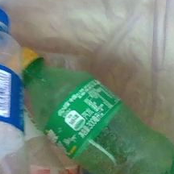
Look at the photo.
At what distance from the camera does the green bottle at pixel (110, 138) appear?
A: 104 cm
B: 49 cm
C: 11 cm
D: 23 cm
D
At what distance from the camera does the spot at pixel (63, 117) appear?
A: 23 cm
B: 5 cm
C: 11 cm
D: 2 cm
A
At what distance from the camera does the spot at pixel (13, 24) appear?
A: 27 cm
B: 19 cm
A
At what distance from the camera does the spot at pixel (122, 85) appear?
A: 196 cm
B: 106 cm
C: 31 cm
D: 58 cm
C
